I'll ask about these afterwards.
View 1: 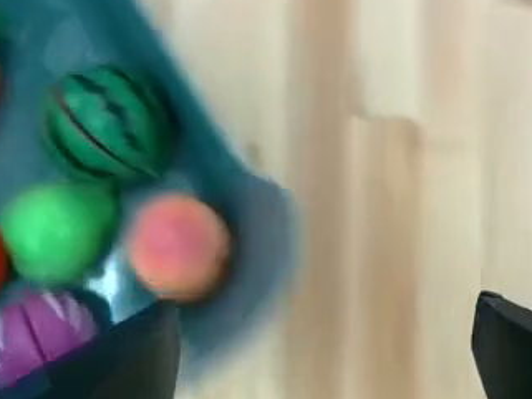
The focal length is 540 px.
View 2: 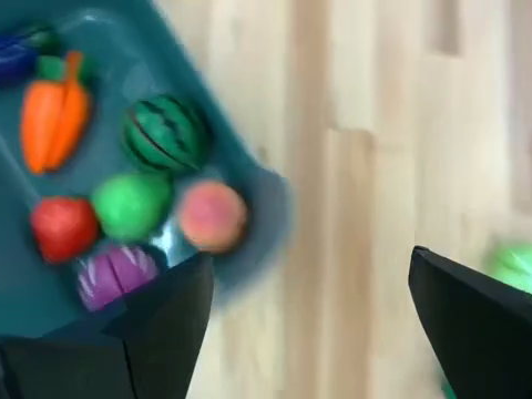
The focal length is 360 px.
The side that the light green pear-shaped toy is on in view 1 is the left.
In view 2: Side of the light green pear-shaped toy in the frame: left.
